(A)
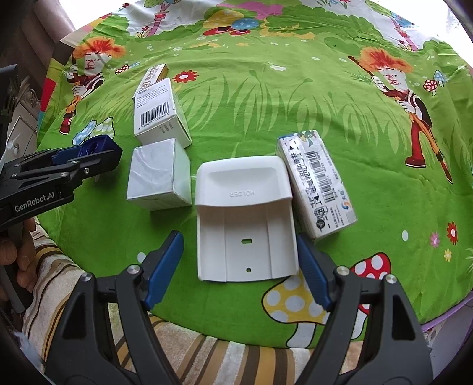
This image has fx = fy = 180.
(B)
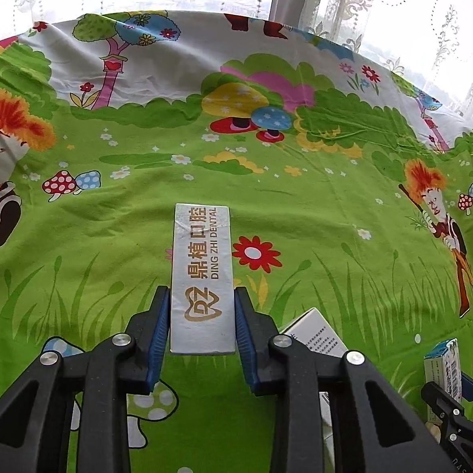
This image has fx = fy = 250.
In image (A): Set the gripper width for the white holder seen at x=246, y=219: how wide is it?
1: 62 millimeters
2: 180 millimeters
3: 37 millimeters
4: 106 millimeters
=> 1: 62 millimeters
